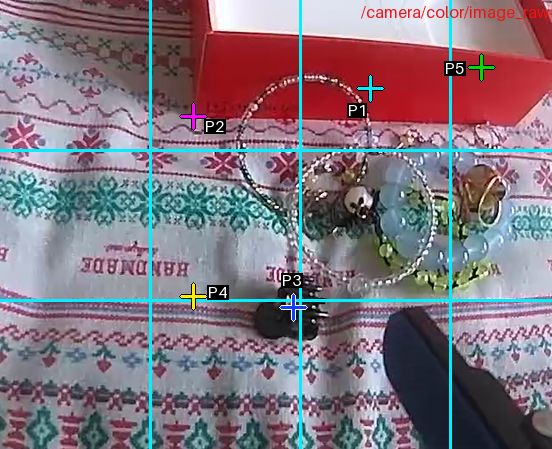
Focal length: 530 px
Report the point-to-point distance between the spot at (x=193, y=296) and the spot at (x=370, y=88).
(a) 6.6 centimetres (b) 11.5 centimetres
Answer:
(b) 11.5 centimetres
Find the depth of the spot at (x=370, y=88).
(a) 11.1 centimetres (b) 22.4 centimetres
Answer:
(b) 22.4 centimetres
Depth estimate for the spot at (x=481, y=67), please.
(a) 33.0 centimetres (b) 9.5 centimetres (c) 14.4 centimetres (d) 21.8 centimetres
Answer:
(d) 21.8 centimetres
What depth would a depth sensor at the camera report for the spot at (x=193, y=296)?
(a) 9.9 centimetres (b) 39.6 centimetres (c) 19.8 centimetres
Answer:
(c) 19.8 centimetres
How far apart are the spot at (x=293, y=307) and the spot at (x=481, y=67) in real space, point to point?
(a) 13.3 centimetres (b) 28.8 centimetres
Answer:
(a) 13.3 centimetres
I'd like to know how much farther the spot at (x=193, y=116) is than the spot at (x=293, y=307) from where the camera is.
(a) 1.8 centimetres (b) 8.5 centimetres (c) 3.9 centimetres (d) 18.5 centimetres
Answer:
(c) 3.9 centimetres
